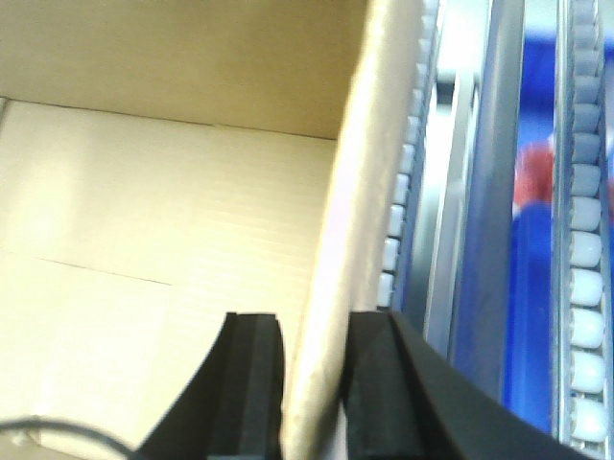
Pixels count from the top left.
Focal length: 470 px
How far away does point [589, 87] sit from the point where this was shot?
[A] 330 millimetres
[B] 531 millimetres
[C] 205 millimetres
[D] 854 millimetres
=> B
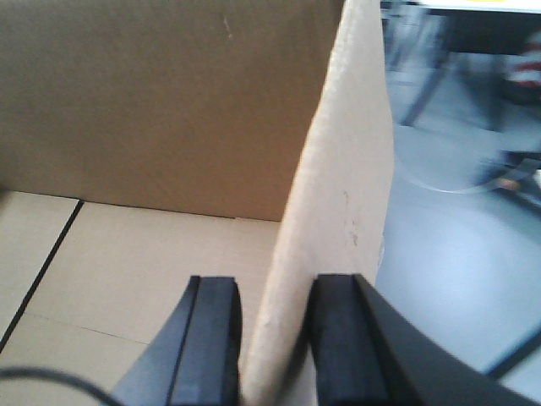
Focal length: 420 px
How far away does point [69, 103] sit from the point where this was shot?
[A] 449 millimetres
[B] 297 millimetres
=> B
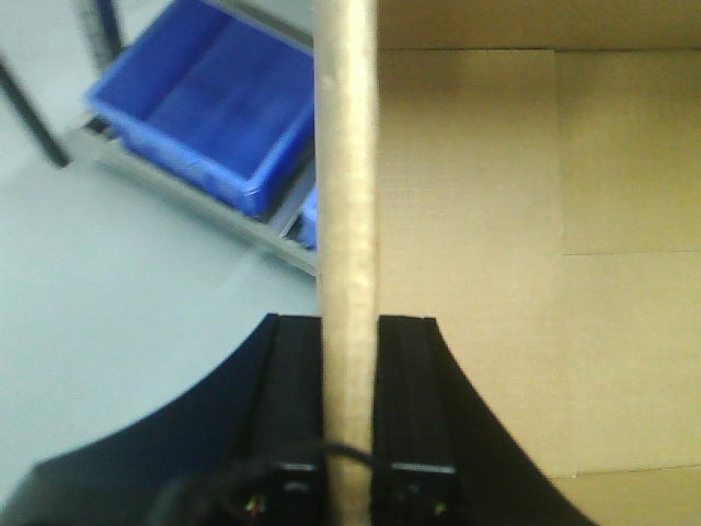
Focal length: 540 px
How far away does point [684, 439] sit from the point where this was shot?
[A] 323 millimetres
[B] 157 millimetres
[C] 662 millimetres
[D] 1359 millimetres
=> A
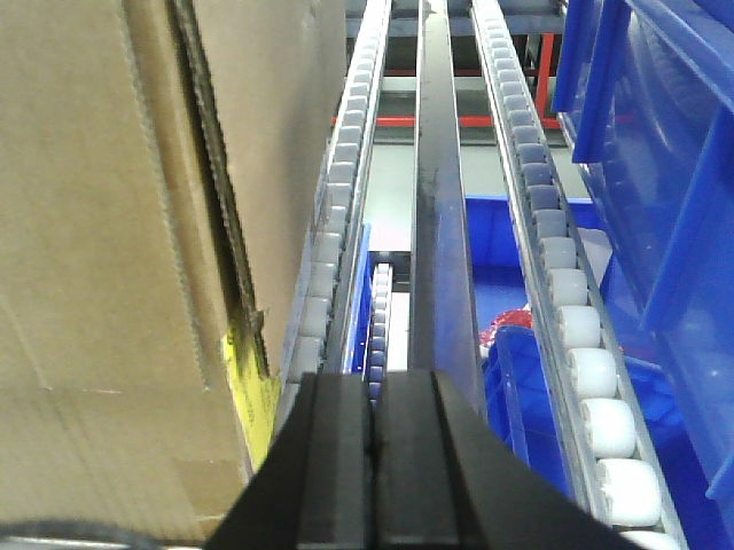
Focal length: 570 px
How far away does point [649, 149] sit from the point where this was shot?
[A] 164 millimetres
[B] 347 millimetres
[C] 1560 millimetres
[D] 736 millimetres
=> B
